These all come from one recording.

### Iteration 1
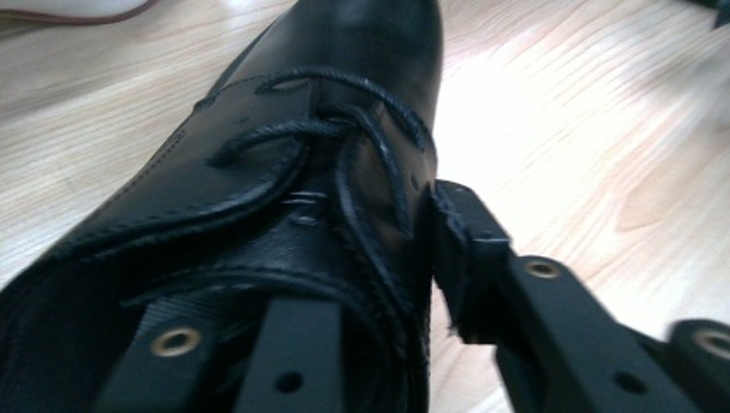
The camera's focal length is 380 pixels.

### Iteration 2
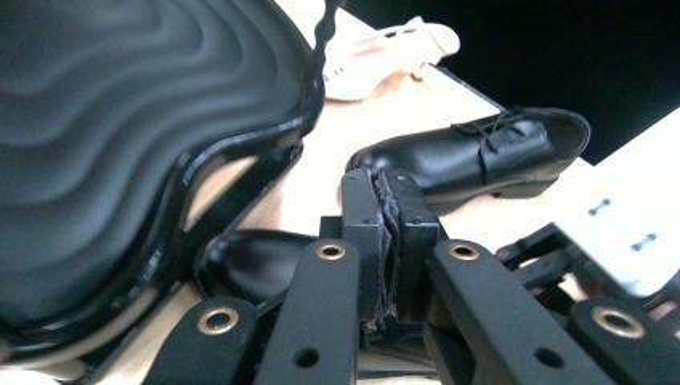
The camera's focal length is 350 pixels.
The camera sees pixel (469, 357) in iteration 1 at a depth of 0.166 m.
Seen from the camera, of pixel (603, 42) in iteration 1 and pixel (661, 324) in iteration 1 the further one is pixel (603, 42) in iteration 1.
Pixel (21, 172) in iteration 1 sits 0.152 m from the camera.
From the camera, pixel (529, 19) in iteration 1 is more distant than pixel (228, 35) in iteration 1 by 0.056 m.
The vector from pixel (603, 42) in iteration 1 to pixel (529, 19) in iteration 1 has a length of 0.058 m.
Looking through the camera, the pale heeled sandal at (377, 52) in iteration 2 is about 0.458 m away.
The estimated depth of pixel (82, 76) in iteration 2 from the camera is 0.193 m.
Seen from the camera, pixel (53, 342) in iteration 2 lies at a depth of 0.153 m.
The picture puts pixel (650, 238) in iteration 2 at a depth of 0.147 m.
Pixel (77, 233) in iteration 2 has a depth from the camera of 0.172 m.
